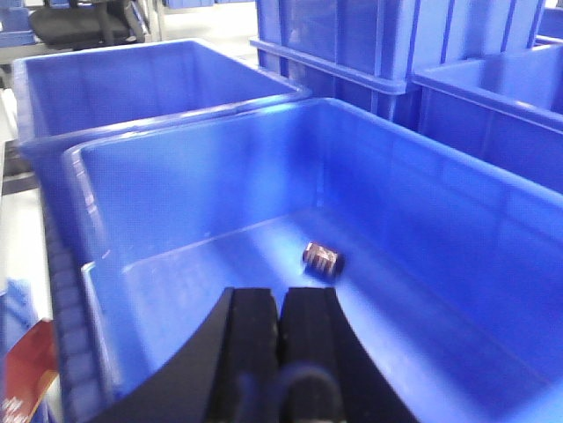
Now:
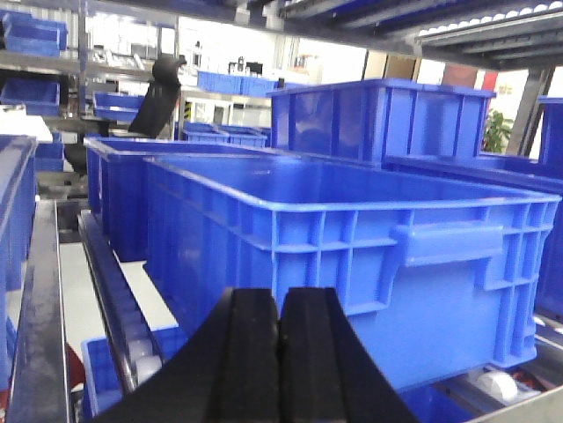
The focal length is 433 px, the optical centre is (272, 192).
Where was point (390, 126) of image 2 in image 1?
[419, 26]
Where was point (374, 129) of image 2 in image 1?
[397, 35]
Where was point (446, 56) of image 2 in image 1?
out of view
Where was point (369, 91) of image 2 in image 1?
out of view
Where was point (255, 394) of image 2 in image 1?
on the gripper
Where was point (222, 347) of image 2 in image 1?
on the gripper
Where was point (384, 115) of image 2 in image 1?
[413, 11]
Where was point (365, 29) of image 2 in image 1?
out of view
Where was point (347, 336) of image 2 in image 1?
on the gripper
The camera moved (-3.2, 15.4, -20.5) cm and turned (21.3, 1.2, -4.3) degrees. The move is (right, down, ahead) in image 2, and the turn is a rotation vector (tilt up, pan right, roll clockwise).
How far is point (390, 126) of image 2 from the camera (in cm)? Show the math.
Match in image 1: (419, 26)
Lens distortion: small
Without the rotation = (419, 26) rotated by (-21.3, -1.2, 4.3) degrees = (405, 205)
Shift in y = 205 − 126 = 79 px
Pixels from centre = 205 − 192 = 13 px
Depth = (focal length × move down − pixels from centre × move ahead) ÷ shift = (433 × 15.4 − 13 × (-20.5)) ÷ 79 = (6668.2 − (-266.5)) ÷ 79 = 6934.7 ÷ 79 = 87.8 cm
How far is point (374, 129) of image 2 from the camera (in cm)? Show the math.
Match in image 1: (397, 35)
Lens distortion: small
Without the rotation = (397, 35) rotated by (-21.3, -1.2, 4.3) degrees = (385, 211)
Shift in y = 211 − 129 = 82 px
Pixels from centre = 211 − 192 = 19 px
Depth = (focal length × move down − pixels from centre × move ahead) ÷ shift = (433 × 15.4 − 19 × (-20.5)) ÷ 82 = (6668.2 − (-389.5)) ÷ 82 = 7057.7 ÷ 82 = 86.1 cm
